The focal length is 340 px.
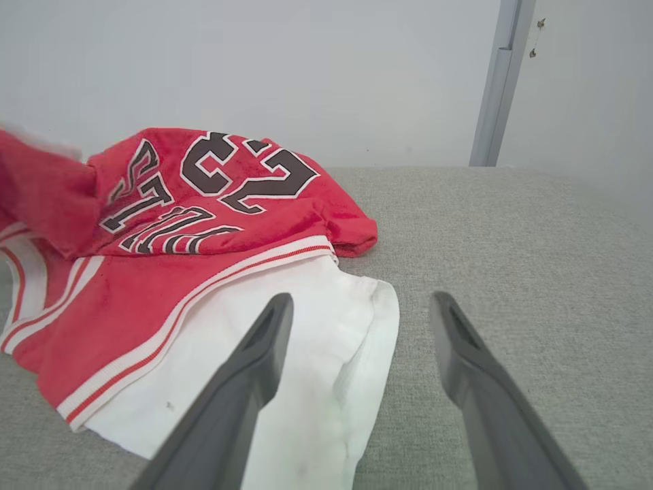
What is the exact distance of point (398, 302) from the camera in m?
0.206

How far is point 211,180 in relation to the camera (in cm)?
28.8

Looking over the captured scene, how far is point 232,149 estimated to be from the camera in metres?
0.297

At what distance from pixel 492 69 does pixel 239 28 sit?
1.185ft

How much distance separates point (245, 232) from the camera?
23.0 cm

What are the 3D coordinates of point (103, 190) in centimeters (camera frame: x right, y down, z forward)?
(-15.8, -3.9, 24.7)

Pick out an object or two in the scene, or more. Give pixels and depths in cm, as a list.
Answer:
- pale wall (259, 61): 47.5 cm

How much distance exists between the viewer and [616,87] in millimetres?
496

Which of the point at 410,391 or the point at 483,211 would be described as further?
the point at 483,211

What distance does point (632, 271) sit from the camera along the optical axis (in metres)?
0.235

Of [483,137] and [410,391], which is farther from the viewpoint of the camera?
[483,137]

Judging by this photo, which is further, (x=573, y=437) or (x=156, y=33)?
(x=156, y=33)

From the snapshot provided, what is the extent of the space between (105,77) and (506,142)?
636 millimetres

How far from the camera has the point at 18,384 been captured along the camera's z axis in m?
0.188

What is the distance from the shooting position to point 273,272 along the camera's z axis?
216mm

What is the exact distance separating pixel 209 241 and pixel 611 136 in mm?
689

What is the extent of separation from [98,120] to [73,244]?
402mm

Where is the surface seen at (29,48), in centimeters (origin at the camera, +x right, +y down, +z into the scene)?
(-41.3, -27.3, 47.4)
